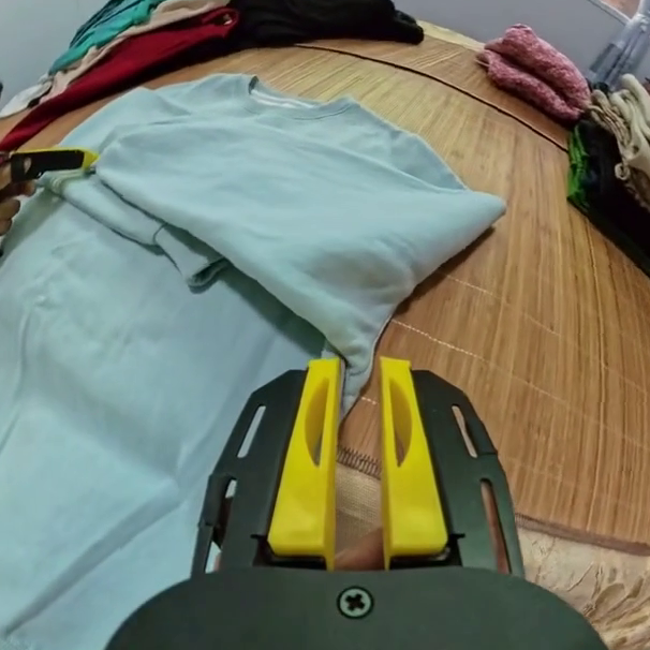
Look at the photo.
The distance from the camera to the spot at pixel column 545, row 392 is 10 inches.
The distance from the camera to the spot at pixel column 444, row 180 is 14 inches.
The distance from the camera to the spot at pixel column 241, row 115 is 17 inches.
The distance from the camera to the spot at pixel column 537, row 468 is 8 inches.
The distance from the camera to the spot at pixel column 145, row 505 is 7 inches.
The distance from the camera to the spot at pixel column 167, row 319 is 10 inches.
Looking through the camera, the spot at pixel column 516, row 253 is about 13 inches away.
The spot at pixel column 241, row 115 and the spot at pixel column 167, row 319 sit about 15 inches from each other.
